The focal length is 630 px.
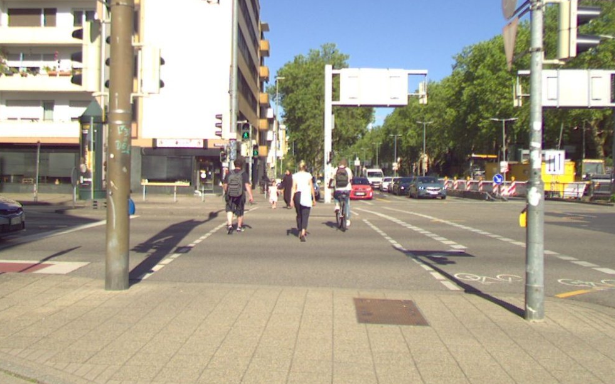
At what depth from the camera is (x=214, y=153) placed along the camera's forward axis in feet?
130

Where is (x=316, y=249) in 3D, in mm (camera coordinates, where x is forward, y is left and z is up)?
(11731, -146, -1025)

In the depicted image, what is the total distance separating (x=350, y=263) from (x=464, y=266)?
5.54 ft

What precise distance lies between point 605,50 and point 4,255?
195ft

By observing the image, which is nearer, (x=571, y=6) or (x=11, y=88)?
(x=571, y=6)

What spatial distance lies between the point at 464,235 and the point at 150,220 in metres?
8.86

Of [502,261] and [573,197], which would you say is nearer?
[502,261]

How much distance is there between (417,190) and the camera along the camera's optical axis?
42546 millimetres

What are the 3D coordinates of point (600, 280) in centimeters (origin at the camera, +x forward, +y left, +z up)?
(883, -388, -113)

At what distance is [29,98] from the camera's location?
123ft

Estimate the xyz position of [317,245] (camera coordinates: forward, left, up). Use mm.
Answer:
(12445, -163, -1002)

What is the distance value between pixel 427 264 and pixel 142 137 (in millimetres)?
32276

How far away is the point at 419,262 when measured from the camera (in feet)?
33.2

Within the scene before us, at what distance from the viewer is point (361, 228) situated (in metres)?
16.1

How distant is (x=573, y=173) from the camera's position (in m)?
48.3

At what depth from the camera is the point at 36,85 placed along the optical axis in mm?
36102

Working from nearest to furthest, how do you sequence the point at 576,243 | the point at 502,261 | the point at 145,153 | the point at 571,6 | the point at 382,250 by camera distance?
the point at 571,6 → the point at 502,261 → the point at 382,250 → the point at 576,243 → the point at 145,153

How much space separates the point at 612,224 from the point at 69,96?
30.5 meters

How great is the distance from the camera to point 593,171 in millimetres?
48638

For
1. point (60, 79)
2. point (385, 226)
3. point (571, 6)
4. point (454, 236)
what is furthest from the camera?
point (60, 79)

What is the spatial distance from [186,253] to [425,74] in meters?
25.5

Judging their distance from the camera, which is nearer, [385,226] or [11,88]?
[385,226]

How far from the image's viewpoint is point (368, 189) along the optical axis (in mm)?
40222
